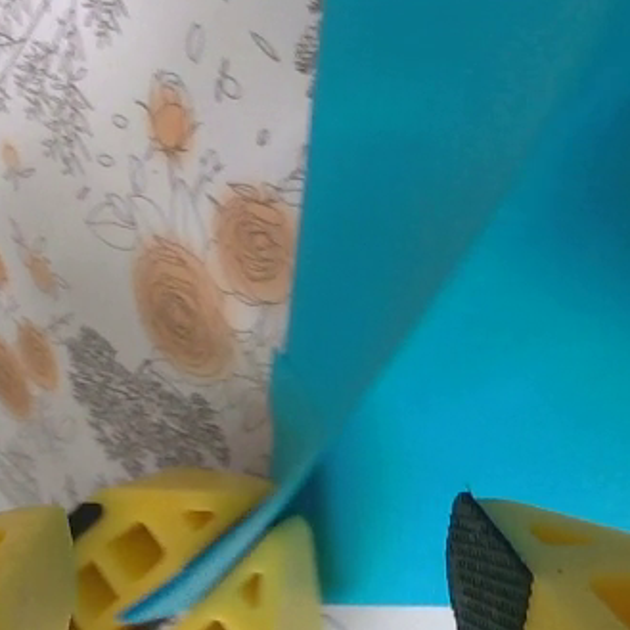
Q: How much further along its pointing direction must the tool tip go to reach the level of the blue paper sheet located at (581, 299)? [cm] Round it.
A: 3 centimetres
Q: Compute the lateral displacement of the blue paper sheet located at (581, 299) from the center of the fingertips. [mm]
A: right: 50 millimetres
